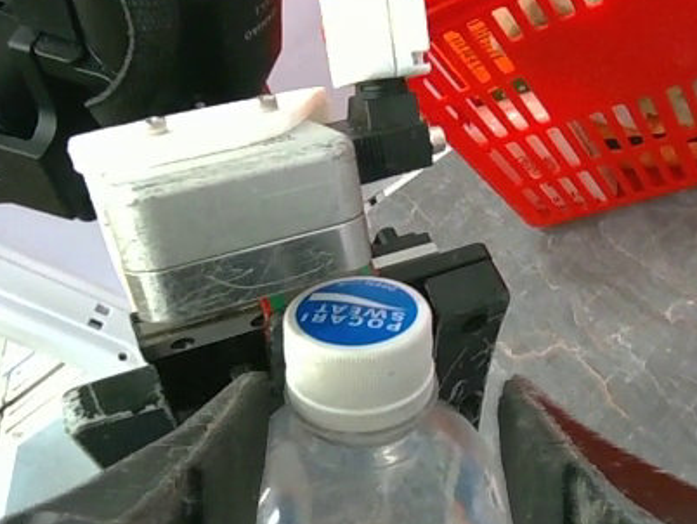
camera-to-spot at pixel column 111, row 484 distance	8.9 centimeters.
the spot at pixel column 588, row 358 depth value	45.5 centimeters.
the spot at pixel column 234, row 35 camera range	18.5 centimeters.
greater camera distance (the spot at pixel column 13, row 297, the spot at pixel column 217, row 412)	The spot at pixel column 13, row 297.
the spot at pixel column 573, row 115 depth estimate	43.3 centimeters.
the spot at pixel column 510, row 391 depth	13.4 centimeters.
